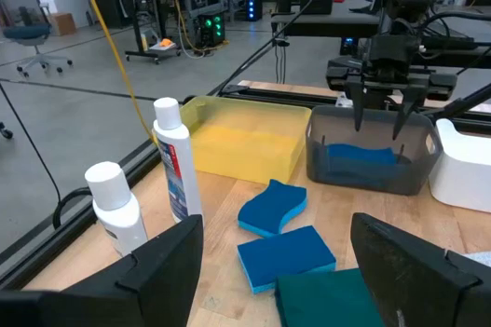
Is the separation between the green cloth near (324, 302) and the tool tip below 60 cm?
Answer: yes
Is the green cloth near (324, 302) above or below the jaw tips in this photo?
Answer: below
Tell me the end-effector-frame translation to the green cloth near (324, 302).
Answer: 6.6 cm right; 17.1 cm down; 14.1 cm forward
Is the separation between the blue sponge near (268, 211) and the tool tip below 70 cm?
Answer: yes
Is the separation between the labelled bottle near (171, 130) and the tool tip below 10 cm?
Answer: no
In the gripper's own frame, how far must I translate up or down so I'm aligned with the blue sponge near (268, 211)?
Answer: 14.3 cm down
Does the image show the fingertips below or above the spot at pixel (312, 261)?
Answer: above
